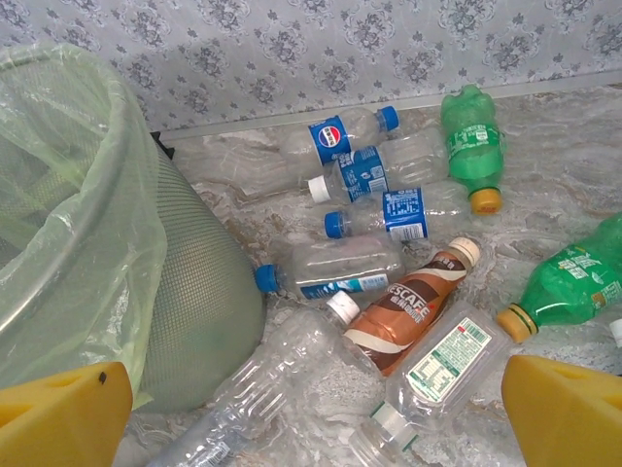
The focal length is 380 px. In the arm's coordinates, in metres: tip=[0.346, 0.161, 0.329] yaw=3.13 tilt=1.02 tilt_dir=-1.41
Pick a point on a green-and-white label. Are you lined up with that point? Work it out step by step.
Green-and-white label: pixel (441, 369)
Spot straight below the gripper: (405, 438)
Gap right in the picture ~ 0.037 m
Gap up in the picture ~ 0.049 m
Picture right, in the arm's axes = (cos(yaw), sin(yaw)) = (cos(3.13), sin(3.13)) = (-1.000, 0.012)
Picture up, in the arm's axes = (-sin(yaw), cos(yaw)) = (-0.012, -1.000)
Move = gap right * picture right + gap up * picture up = 0.037 * (-1.000, 0.012) + 0.049 * (-0.012, -1.000) = (-0.038, -0.049) m
New position = tip + move = (0.346, 0.161) + (-0.038, -0.049) = (0.308, 0.112) m
Distance to move = sqrt((-0.038)**2 + (-0.049)**2) = 0.062 m
Lined up (within 0.02 m)? 0.062 >= 0.02, so no
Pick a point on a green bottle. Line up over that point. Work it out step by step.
Green bottle: pixel (570, 286)
Spot straight below the gripper: (405, 438)
Gap right in the picture ~ 0.155 m
Gap up in the picture ~ 0.109 m
Picture right, in the arm's axes = (cos(yaw), sin(yaw)) = (cos(3.13), sin(3.13)) = (-1.000, 0.012)
Picture up, in the arm's axes = (-sin(yaw), cos(yaw)) = (-0.012, -1.000)
Move = gap right * picture right + gap up * picture up = 0.155 * (-1.000, 0.012) + 0.109 * (-0.012, -1.000) = (-0.156, -0.107) m
New position = tip + move = (0.346, 0.161) + (-0.156, -0.107) = (0.190, 0.054) m
Distance to move = sqrt((-0.156)**2 + (-0.107)**2) = 0.189 m
Lined up already (within 0.02 m)? 0.189 >= 0.02, so no
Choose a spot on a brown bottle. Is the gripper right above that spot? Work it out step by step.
Brown bottle: pixel (387, 330)
Spot straight below the gripper: (405, 438)
Gap right in the picture ~ -0.003 m
Gap up in the picture ~ 0.086 m
Picture right, in the arm's axes = (cos(yaw), sin(yaw)) = (cos(3.13), sin(3.13)) = (-1.000, 0.012)
Picture up, in the arm's axes = (-sin(yaw), cos(yaw)) = (-0.012, -1.000)
Move = gap right * picture right + gap up * picture up = -0.003 * (-1.000, 0.012) + 0.086 * (-0.012, -1.000) = (0.002, -0.086) m
New position = tip + move = (0.346, 0.161) + (0.002, -0.086) = (0.348, 0.075) m
Distance to move = sqrt(0.002**2 + (-0.086)**2) = 0.086 m
Lined up (within 0.02 m)? 0.086 >= 0.02, so no
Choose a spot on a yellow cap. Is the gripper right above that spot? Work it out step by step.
Yellow cap: pixel (517, 323)
Spot straight below the gripper: (405, 438)
Gap right in the picture ~ 0.108 m
Gap up in the picture ~ 0.086 m
Picture right, in the arm's axes = (cos(yaw), sin(yaw)) = (cos(3.13), sin(3.13)) = (-1.000, 0.012)
Picture up, in the arm's axes = (-sin(yaw), cos(yaw)) = (-0.012, -1.000)
Move = gap right * picture right + gap up * picture up = 0.108 * (-1.000, 0.012) + 0.086 * (-0.012, -1.000) = (-0.109, -0.085) m
New position = tip + move = (0.346, 0.161) + (-0.109, -0.085) = (0.237, 0.076) m
Distance to move = sqrt((-0.109)**2 + (-0.085)**2) = 0.138 m
Lined up (within 0.02 m)? 0.138 >= 0.02, so no
